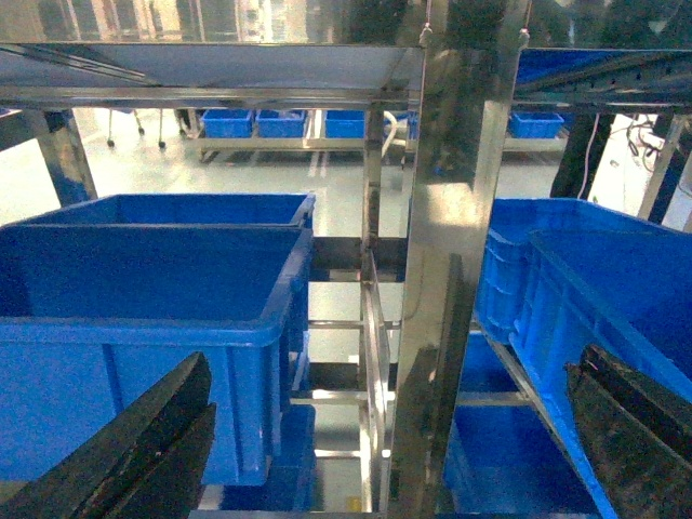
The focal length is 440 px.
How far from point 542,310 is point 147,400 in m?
0.523

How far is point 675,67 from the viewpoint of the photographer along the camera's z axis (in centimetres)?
32.3

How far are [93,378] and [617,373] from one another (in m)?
0.384

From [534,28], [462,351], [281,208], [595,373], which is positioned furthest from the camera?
[281,208]

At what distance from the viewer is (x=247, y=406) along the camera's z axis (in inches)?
14.75

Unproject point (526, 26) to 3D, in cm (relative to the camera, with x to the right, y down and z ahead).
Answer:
(6.3, -9.1, 16.2)

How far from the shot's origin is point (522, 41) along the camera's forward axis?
16.3 cm

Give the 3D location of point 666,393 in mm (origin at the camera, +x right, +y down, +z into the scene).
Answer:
(56, 22, 78)

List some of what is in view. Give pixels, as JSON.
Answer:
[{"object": "crate", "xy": [151, 280]}]

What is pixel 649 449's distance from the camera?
0.080 m

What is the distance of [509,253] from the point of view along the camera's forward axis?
624 mm

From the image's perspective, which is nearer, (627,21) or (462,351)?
(627,21)

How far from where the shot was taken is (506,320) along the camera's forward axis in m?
0.639

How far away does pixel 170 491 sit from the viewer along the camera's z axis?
8.2 centimetres

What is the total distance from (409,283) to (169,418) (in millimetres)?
154

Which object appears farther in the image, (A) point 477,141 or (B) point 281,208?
(B) point 281,208

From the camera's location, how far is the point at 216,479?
1.335 ft
